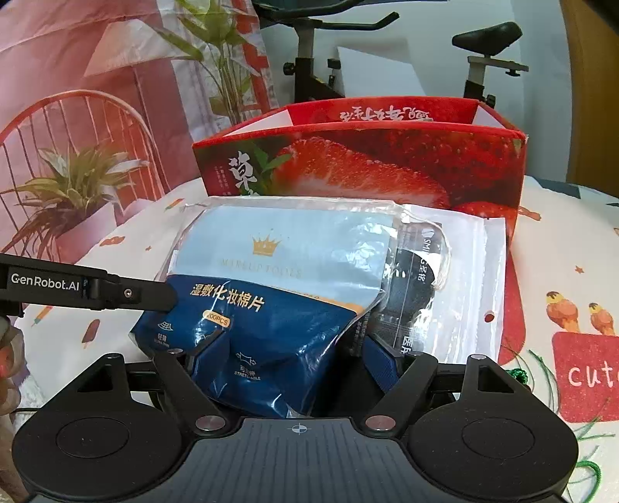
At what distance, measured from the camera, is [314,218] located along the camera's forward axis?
0.680 ft

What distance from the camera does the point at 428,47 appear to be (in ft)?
2.58

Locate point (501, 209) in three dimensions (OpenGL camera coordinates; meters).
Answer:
(0.155, 0.047, -0.175)

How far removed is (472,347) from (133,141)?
0.64 meters

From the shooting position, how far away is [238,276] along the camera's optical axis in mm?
194

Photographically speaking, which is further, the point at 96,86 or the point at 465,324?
the point at 96,86

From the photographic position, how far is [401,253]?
7.11 inches

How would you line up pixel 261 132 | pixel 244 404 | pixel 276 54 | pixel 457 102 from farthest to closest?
pixel 276 54, pixel 457 102, pixel 261 132, pixel 244 404

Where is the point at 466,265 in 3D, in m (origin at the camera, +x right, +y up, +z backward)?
(0.115, 0.003, -0.173)

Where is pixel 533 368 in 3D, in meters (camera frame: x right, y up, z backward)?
(0.161, -0.067, -0.139)

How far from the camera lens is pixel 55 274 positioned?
3.55 inches

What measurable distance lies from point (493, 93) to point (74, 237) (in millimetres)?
1387

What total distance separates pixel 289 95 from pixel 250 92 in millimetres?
255

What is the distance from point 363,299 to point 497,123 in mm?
223

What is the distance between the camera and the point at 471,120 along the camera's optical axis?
0.30 m

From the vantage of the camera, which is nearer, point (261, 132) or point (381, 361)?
point (381, 361)

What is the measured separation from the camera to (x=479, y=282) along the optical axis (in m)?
0.17

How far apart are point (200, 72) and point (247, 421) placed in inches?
30.84

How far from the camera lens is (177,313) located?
16.8 centimetres

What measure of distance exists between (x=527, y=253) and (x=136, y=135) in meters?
0.68

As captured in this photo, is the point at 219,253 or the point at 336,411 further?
the point at 219,253

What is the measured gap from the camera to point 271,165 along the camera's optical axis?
0.24m

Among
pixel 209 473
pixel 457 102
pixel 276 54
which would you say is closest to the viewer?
pixel 209 473
